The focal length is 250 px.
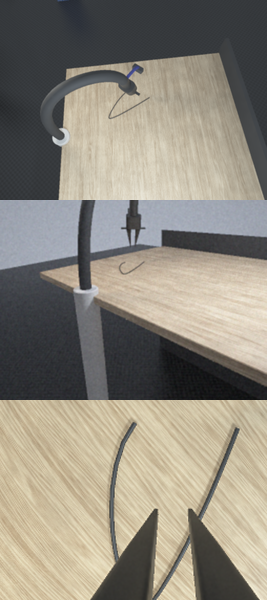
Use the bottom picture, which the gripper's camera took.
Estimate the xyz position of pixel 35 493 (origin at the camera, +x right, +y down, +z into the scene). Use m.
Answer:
(-0.123, -0.005, 0.291)

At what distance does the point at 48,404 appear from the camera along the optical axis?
26.2cm

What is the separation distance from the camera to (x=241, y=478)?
238 mm

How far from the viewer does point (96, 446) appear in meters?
0.261

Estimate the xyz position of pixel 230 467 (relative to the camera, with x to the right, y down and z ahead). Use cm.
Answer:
(10.0, -3.3, 23.8)

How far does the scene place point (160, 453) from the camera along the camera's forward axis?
0.249 m

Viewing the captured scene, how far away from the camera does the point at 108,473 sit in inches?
10.44

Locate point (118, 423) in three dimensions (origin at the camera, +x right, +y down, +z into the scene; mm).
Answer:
(-17, -80, 250)

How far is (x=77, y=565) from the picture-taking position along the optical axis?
302 millimetres

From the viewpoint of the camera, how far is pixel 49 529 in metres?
0.298

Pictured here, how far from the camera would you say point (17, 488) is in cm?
29.5

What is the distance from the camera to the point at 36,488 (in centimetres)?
28.9
